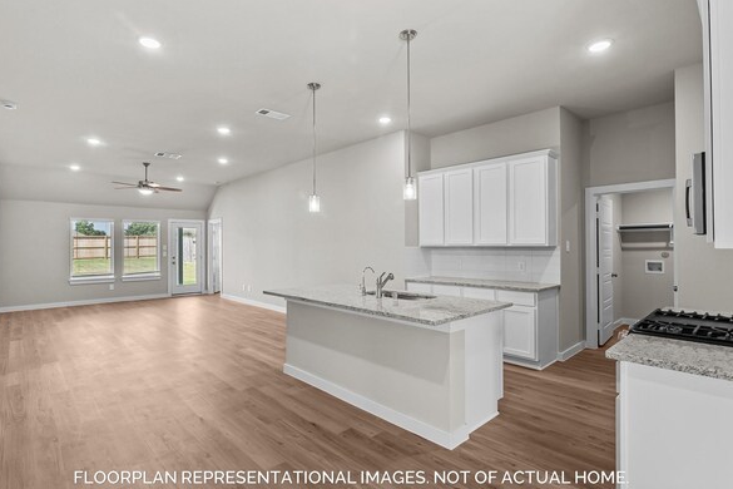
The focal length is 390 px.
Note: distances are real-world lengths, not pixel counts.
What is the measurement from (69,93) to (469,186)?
14.8 ft

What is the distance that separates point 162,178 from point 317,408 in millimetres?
7340

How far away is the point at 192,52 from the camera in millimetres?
3082

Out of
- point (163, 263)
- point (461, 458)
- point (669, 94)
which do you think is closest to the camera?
point (461, 458)

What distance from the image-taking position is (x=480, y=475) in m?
2.42

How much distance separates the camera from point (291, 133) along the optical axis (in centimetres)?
547

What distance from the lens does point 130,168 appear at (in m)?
7.56

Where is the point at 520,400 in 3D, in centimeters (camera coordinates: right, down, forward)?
(135, 137, 352)

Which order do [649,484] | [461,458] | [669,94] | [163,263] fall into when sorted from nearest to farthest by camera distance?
1. [649,484]
2. [461,458]
3. [669,94]
4. [163,263]

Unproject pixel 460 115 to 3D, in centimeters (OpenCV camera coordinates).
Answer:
(114, -157, 479)

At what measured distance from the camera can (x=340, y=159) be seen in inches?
250

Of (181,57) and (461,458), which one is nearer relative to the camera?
(461,458)

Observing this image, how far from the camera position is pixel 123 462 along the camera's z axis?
2.53 m

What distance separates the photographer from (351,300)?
10.6ft

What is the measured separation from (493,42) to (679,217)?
2443 mm

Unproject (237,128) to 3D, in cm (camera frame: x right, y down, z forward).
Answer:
(-174, -156, 518)

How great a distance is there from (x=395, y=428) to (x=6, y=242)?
30.9ft

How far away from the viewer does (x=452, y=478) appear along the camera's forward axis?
2394 millimetres

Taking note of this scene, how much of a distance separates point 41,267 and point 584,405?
10405 millimetres

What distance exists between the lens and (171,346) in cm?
529

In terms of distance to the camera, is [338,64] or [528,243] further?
[528,243]

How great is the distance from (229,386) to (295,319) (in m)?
0.89
